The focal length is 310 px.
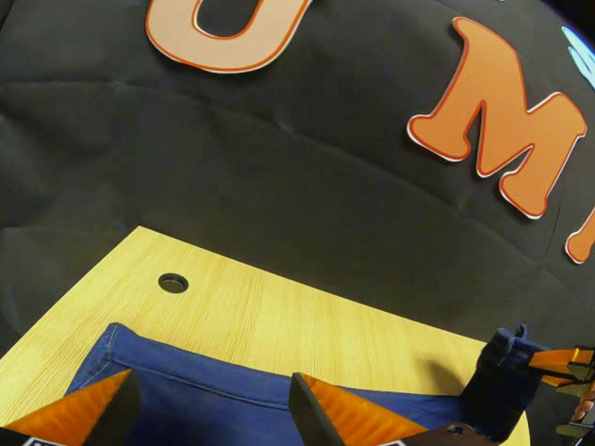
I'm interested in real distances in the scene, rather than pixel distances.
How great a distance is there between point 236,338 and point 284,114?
1.363ft

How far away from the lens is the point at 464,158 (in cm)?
45.6

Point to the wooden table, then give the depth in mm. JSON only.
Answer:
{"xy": [274, 313], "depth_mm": 551}

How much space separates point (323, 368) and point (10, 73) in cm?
86.4

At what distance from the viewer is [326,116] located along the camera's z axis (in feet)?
1.491

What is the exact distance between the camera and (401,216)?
533 millimetres

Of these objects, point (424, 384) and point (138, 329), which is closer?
point (138, 329)

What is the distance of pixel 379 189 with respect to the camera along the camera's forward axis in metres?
0.511

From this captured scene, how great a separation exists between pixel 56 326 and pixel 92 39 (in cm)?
55.9

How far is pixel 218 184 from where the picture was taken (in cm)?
54.3

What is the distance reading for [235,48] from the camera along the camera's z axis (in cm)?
39.2

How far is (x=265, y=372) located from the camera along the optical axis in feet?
1.299

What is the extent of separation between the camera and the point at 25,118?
1.270 ft

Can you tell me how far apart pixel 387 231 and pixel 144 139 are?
49.2cm

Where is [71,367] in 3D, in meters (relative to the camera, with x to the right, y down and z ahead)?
(-0.273, 0.205, 0.256)

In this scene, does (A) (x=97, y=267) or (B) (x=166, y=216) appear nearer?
(A) (x=97, y=267)

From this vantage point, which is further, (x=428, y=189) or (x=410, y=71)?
(x=428, y=189)

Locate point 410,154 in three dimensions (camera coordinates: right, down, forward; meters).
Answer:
(0.193, -0.130, 0.470)
